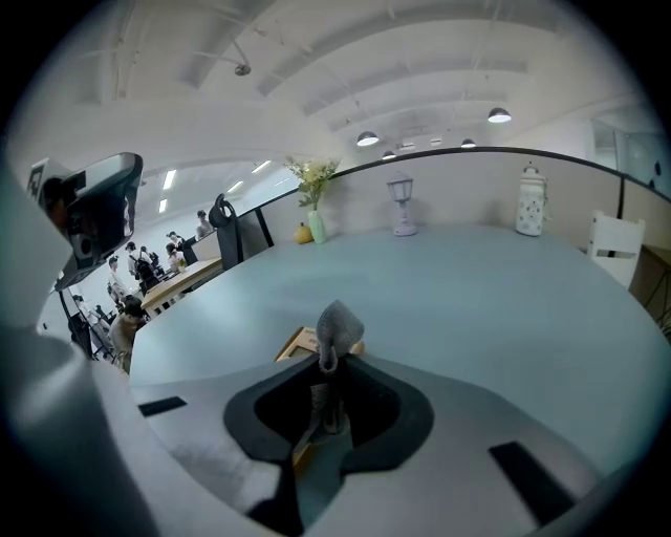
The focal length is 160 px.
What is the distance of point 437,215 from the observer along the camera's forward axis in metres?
0.477

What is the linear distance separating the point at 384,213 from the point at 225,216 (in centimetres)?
86.3

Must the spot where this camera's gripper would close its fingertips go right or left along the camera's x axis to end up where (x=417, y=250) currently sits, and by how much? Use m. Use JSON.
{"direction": "right", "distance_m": 0.197}

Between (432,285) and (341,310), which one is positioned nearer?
(341,310)

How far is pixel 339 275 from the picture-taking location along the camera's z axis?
335 millimetres

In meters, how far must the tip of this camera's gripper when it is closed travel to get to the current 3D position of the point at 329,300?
0.154

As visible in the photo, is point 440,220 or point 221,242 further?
point 221,242

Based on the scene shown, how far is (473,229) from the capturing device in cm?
38.0

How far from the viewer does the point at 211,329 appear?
0.846 ft

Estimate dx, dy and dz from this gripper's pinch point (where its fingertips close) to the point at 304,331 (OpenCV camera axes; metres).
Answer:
(-0.027, 0.009, 0.052)

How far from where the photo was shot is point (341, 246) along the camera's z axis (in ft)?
1.661

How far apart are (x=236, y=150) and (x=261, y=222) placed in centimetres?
240.3

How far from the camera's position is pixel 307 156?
3.345 meters

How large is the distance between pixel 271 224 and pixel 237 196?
5.772m

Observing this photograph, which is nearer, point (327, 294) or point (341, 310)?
point (341, 310)

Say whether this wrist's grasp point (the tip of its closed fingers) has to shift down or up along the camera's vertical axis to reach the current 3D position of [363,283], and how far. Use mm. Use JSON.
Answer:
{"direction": "up", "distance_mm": 33}

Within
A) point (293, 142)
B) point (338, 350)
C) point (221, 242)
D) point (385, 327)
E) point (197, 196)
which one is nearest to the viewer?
point (338, 350)

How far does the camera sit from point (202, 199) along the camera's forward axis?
3788 mm

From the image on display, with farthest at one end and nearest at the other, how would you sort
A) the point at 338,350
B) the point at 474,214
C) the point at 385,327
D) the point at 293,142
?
1. the point at 293,142
2. the point at 474,214
3. the point at 385,327
4. the point at 338,350

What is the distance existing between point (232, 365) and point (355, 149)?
6520 millimetres

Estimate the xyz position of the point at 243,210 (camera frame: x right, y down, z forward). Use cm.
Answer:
(-350.5, -234.6, 519.4)

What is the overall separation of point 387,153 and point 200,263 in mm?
6115

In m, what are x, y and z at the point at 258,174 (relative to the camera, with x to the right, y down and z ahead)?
(-2.563, -3.196, 4.343)

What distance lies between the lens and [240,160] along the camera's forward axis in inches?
85.96

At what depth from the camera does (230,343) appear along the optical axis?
21.4 centimetres

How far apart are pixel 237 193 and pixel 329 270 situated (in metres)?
6.318

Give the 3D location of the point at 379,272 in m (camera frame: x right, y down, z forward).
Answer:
(0.081, -0.001, 0.302)
